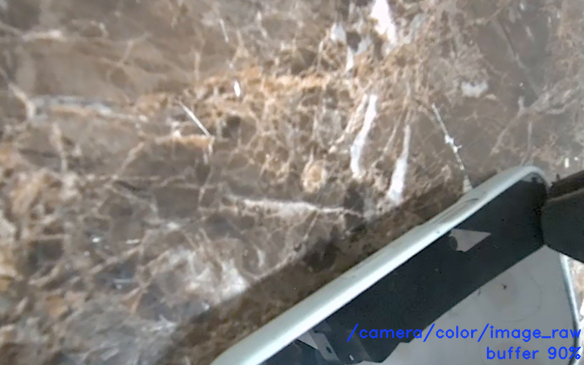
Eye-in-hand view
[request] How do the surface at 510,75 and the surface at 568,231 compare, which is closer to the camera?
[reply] The surface at 568,231.
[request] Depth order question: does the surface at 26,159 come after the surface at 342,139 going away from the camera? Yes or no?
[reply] No.
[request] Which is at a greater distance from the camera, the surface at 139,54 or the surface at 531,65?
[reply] The surface at 531,65.
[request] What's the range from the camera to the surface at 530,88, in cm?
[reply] 19.4 cm.
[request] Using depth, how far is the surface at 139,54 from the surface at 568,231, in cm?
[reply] 14.4 cm.
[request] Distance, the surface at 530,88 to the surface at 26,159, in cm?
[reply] 18.1 cm.
